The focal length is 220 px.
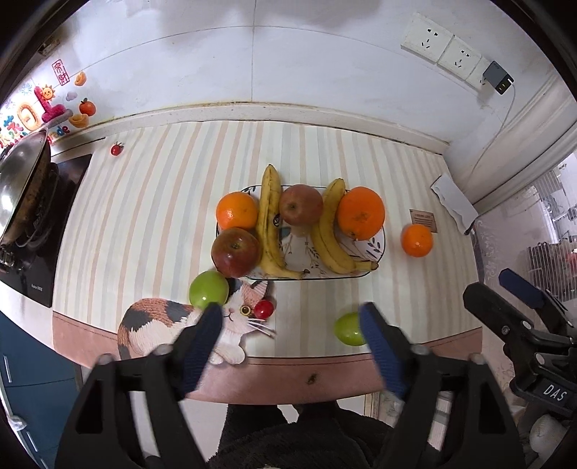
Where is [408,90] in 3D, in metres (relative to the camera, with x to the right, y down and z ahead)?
(0.259, -0.340, 0.345)

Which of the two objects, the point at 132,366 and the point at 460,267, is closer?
the point at 132,366

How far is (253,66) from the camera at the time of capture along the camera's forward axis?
0.322 m

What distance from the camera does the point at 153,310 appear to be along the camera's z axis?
30.1 cm

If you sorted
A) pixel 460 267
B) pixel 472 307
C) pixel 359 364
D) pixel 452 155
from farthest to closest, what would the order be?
pixel 452 155 → pixel 460 267 → pixel 359 364 → pixel 472 307

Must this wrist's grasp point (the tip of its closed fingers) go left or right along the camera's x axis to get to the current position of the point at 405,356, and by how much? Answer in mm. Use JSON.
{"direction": "right", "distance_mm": 44}

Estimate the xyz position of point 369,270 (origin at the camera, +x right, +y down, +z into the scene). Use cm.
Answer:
(12.2, 3.8, 32.6)

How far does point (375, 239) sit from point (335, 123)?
29.5 cm

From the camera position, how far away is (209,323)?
0.315 feet

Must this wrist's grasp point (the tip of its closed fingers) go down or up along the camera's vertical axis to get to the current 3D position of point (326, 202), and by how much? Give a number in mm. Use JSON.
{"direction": "up", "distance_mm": 103}

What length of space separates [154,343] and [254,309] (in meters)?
0.183

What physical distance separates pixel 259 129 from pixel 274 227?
260 mm

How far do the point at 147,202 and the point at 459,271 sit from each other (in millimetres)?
677

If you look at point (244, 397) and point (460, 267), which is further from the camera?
point (460, 267)

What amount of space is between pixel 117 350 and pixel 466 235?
31.16 inches

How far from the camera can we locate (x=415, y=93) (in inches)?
13.76

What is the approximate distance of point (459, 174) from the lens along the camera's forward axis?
1.576 feet

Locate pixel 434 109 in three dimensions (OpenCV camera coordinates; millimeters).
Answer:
(351, -330, 379)

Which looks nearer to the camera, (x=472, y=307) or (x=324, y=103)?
(x=472, y=307)

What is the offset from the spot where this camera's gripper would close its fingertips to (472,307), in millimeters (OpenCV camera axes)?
(108, 2, -37)

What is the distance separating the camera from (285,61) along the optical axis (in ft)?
1.028

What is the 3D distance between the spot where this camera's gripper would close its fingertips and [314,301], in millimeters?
219

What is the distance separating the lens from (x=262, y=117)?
44.2 centimetres

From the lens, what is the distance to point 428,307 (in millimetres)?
358

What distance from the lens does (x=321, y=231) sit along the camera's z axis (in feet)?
1.105

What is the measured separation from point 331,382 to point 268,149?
0.444 metres

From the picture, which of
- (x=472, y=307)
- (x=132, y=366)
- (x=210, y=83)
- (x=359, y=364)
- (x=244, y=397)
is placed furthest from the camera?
(x=210, y=83)
